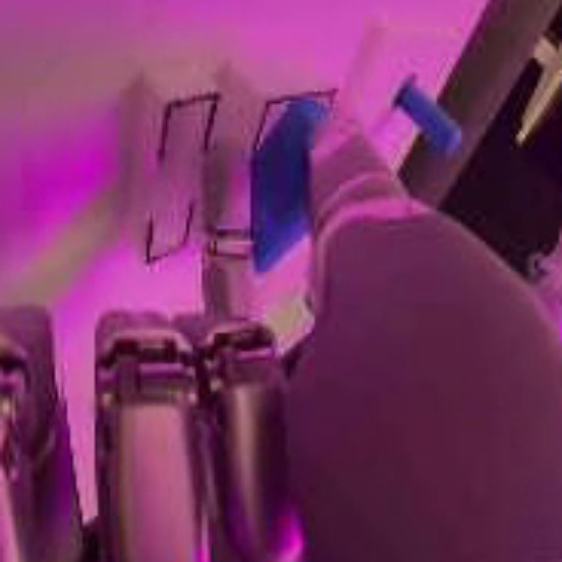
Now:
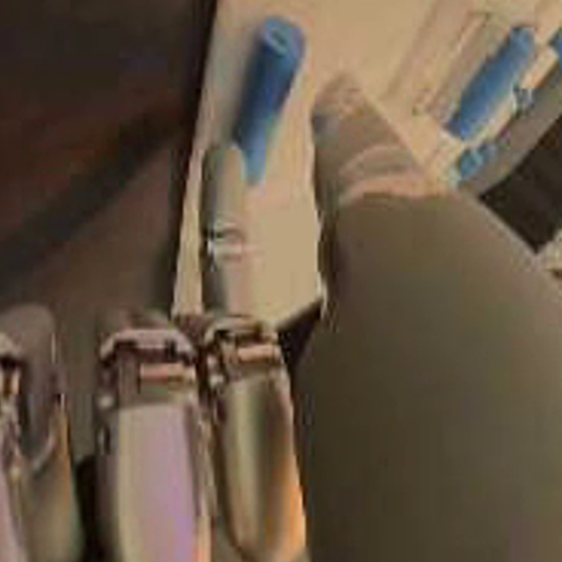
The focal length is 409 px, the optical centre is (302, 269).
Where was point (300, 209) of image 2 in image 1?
hidden
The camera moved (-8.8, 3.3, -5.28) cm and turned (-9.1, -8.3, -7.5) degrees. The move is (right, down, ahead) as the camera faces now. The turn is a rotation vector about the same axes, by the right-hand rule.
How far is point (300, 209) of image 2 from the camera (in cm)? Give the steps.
Same point in image 1: hidden, so can't triangulate
Estimated depth ≈ 23.5 cm
